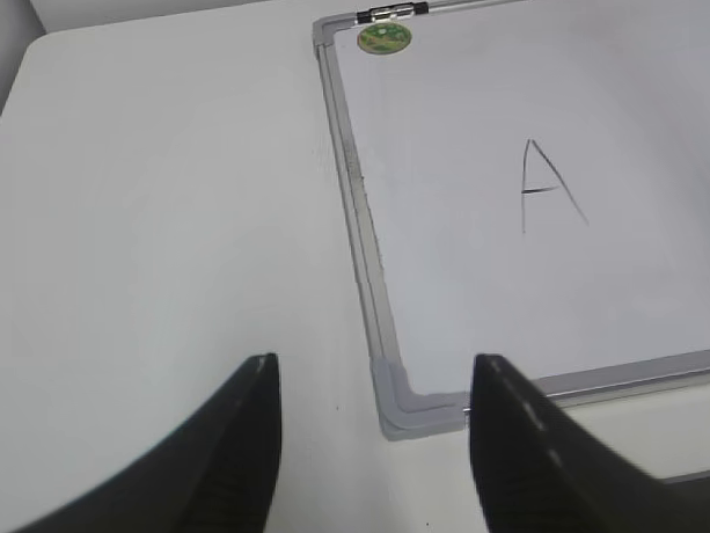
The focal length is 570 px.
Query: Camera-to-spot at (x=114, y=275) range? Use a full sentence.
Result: The camera's distance to the spot at (x=114, y=275) comes out to 0.434 metres.
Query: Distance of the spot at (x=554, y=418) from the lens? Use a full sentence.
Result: From the lens, the spot at (x=554, y=418) is about 0.091 metres away.
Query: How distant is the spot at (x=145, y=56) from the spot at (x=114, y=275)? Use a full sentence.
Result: As the crow flies, the spot at (x=114, y=275) to the spot at (x=145, y=56) is 0.287 metres.
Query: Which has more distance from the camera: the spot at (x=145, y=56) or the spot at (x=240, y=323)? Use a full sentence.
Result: Between the spot at (x=240, y=323) and the spot at (x=145, y=56), the one lying at greater depth is the spot at (x=145, y=56).
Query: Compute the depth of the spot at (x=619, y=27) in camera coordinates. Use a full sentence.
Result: The camera sees the spot at (x=619, y=27) at a depth of 0.554 metres.
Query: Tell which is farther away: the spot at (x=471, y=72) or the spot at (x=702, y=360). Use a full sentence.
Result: Of the spot at (x=471, y=72) and the spot at (x=702, y=360), the more distant from the viewpoint is the spot at (x=471, y=72).
